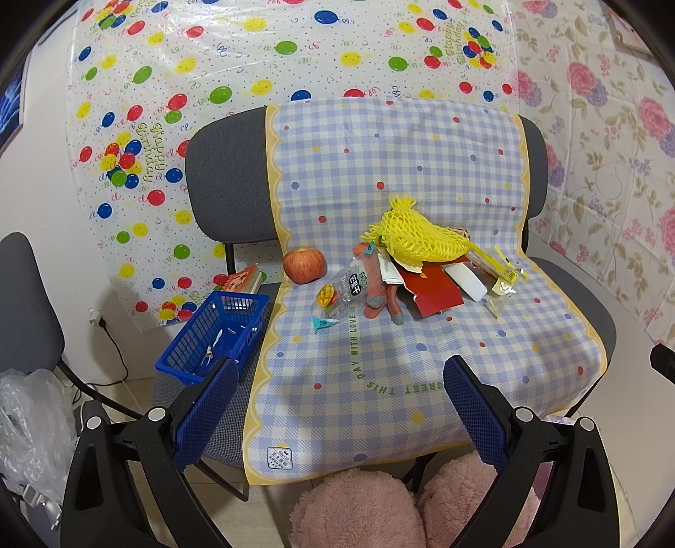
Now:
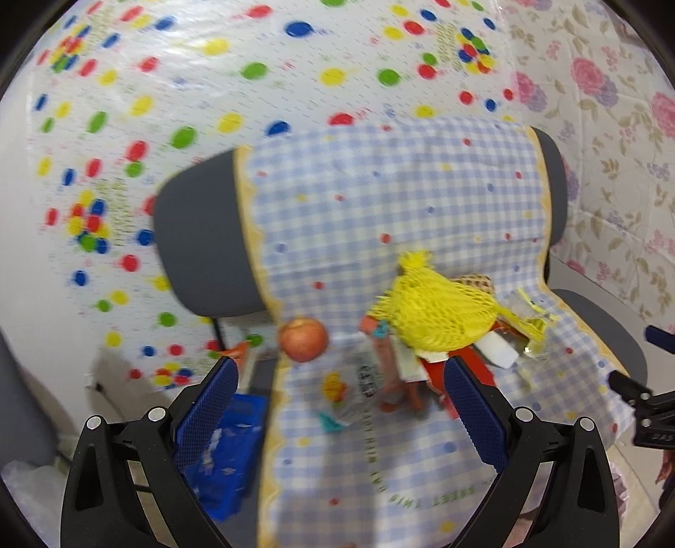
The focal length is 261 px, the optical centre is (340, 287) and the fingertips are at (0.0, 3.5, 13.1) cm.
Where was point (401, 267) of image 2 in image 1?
[391, 207]
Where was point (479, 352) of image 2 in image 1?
[451, 278]
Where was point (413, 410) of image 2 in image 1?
[392, 314]
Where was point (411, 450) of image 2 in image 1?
[388, 347]
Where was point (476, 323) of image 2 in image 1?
[447, 246]
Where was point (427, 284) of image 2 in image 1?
[409, 216]
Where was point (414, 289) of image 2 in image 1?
[398, 218]
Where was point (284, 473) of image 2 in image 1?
[276, 363]
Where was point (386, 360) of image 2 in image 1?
[372, 269]
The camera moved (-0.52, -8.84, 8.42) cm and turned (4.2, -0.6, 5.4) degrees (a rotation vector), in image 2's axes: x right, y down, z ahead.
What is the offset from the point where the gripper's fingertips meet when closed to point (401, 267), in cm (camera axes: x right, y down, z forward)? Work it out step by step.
In image 1: (391, 207)
Lens distortion: too large to triangulate
Depth by eye ~ 37.4 cm
Right of the camera ~ 9.0 cm
Down from the camera ~ -3.0 cm
Offset = (right, down, depth) - fingertips = (9.0, -3.0, 37.4) - (0.0, 3.5, 13.1) = (9.0, -6.5, 24.3) cm
If I closed now, would that point be between the fingertips? no
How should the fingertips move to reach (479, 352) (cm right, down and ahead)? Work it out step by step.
In image 1: (451, 278)
Lens distortion: too large to triangulate
Depth by eye ~ 30.9 cm
Right of the camera ~ 18.8 cm
Down from the camera ~ 8.8 cm
Offset = (right, down, depth) - fingertips = (18.8, 8.8, 30.9) - (0.0, 3.5, 13.1) = (18.8, 5.3, 17.8) cm
If I closed now, would that point be between the fingertips? no
